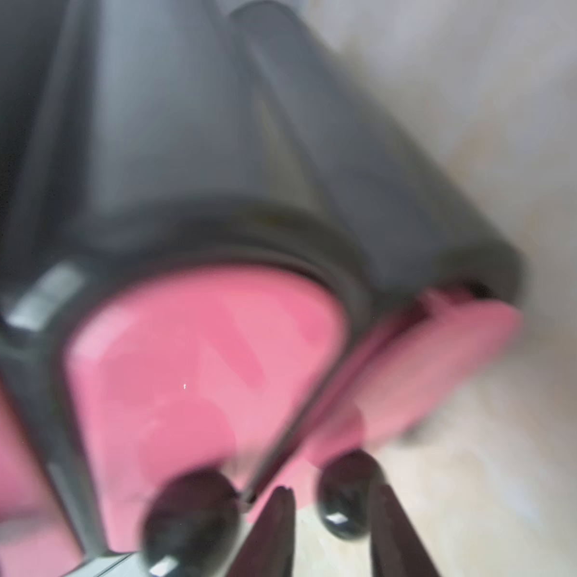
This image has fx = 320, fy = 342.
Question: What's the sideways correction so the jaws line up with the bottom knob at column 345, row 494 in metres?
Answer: 0.004m right

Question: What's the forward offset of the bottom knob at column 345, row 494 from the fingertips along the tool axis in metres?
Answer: 0.009m

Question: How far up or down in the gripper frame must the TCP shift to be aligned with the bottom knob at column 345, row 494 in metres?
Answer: 0.016m down

